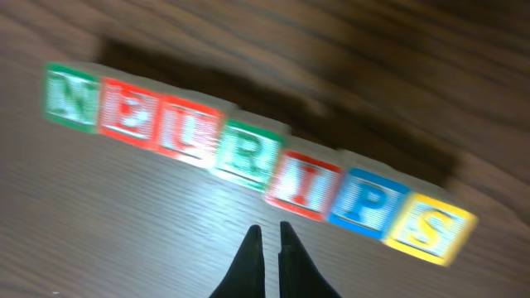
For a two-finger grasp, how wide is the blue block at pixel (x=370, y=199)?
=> The estimated width of the blue block at pixel (x=370, y=199) is 0.028 meters.
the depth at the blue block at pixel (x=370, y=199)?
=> Along the camera's viewing axis, the blue block at pixel (x=370, y=199) is 0.123 meters out.
